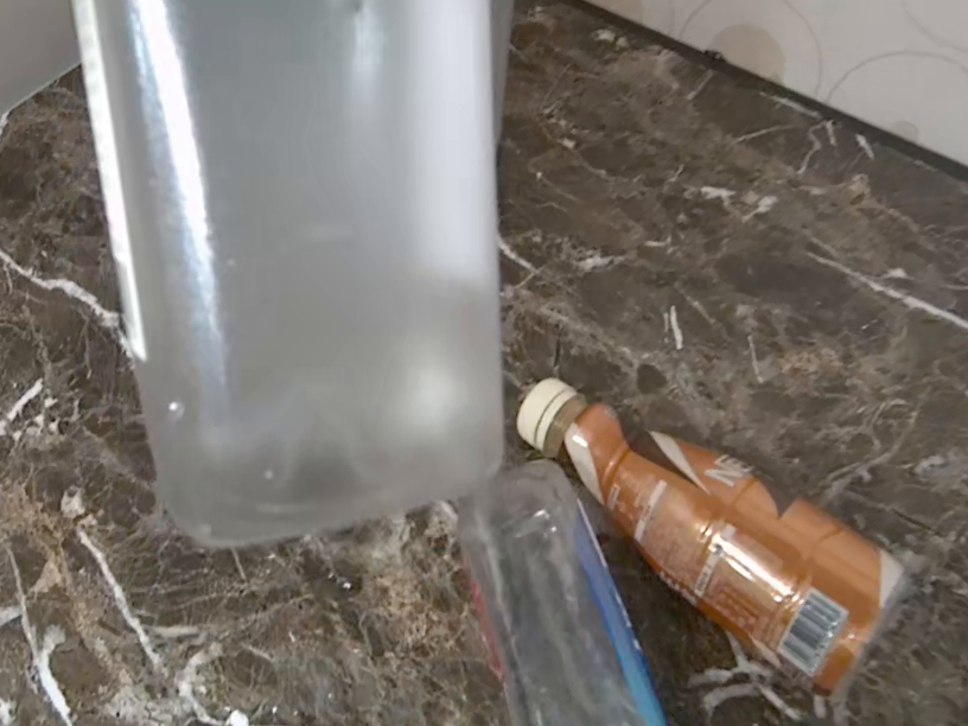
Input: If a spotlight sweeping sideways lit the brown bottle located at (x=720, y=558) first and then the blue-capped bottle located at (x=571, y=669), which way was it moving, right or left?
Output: left
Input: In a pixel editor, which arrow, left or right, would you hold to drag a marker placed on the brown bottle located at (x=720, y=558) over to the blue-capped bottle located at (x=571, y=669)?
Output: left
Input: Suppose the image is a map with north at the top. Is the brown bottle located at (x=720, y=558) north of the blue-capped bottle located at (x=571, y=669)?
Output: yes
